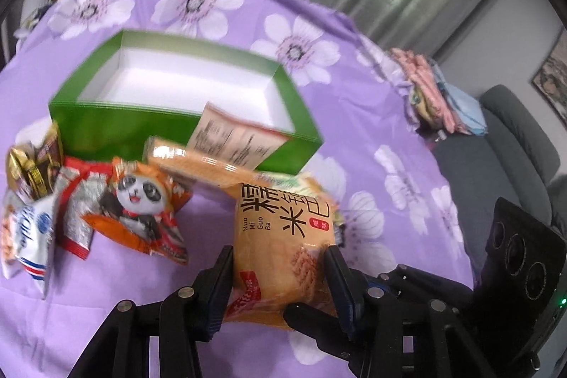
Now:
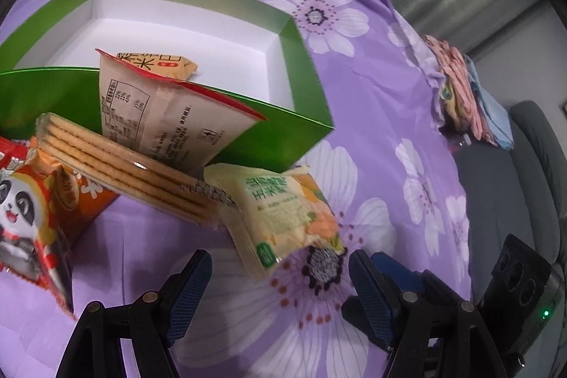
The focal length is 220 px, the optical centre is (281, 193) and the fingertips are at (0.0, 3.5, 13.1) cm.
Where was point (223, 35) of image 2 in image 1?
[229, 81]
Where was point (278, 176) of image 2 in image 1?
[293, 178]
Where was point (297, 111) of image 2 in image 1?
[297, 134]
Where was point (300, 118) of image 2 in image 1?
[298, 139]
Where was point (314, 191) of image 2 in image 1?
[318, 187]
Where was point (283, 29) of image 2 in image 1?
[275, 73]
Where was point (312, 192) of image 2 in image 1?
[317, 188]
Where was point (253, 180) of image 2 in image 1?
[278, 181]
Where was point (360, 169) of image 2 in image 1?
[347, 172]
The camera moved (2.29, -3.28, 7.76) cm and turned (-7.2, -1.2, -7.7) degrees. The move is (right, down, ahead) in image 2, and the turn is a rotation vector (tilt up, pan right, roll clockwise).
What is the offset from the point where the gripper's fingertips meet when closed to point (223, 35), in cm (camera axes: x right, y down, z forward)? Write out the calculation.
Same point in image 1: (229, 81)
Lens distortion: too large to triangulate
Estimated depth: about 21.7 cm
Right of the camera: about -7.4 cm
Down from the camera: about -19.8 cm
From the fingertips = (right, down, depth) - fingertips = (-7.4, -19.8, 21.7) - (0.0, 3.5, 13.1) = (-7.4, -23.3, 8.6) cm
Is that point where the fingertips would close? no
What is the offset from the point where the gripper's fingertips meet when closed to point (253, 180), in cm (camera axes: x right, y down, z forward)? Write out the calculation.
Same point in image 1: (278, 181)
Lens distortion: small
Without the rotation = (278, 181) rotated by (7.2, 1.2, 7.7) degrees = (286, 153)
Shift in x = 286 - 253 = 33 px
Pixels from centre = 286 - 281 = 5 px
Depth = (focal length * move right - pixels from centre * move ahead) / shift = (220 * 2.29 - 5 * 7.76) / 33 = (503.8 - 38.8) / 33 = 465 / 33 = 14.1 cm
Right of the camera = (x - centre x) * depth / focal length = (253 - 281) * 14.1 / 220 = -1.8 cm
Down from the camera = (y - centre y) * depth / focal length = (180 - 193) * 14.1 / 220 = -0.8 cm
From the fingertips = (right, down, depth) - fingertips = (-1.8, -0.8, 14.1) - (0.0, 3.5, 13.1) = (-1.8, -4.3, 1.0) cm
Is that point where the fingertips would close? no
